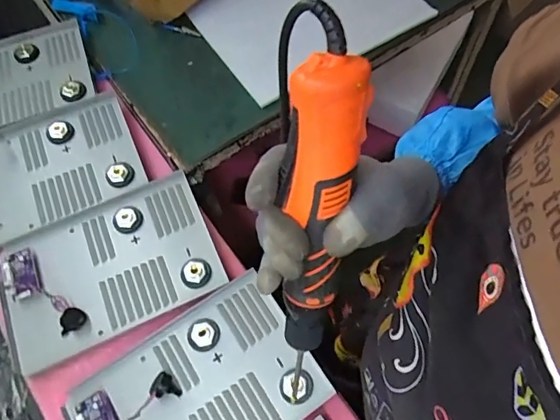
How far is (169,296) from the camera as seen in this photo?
2.001ft

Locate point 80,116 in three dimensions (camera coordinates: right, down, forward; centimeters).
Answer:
(-29.3, -13.9, 70.9)

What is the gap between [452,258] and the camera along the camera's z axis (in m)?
0.282

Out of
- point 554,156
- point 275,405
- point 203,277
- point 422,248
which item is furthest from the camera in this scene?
point 203,277

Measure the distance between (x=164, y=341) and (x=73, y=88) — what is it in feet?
1.321

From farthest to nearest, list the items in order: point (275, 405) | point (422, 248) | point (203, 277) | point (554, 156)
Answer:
point (203, 277) → point (275, 405) → point (422, 248) → point (554, 156)

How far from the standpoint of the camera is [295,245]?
0.299 meters

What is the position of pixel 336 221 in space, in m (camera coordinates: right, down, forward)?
(0.036, 0.007, 0.292)

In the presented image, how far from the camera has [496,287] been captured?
23.8 cm

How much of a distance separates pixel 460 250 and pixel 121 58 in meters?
0.651

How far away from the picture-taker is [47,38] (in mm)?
750

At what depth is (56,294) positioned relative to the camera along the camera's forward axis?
0.601m

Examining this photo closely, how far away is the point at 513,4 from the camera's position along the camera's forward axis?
1740mm

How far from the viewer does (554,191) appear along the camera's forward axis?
21.2 cm

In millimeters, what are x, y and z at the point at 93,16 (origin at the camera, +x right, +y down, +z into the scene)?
(-293, -305, 747)

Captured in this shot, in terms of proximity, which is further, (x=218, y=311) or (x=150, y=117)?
(x=150, y=117)

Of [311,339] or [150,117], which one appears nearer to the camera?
[311,339]

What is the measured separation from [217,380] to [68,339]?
19.0cm

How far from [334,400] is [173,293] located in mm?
238

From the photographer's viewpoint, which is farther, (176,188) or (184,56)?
(184,56)

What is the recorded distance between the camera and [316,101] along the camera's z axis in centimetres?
25.7

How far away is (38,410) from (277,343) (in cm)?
28.2

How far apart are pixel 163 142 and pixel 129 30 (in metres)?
0.194
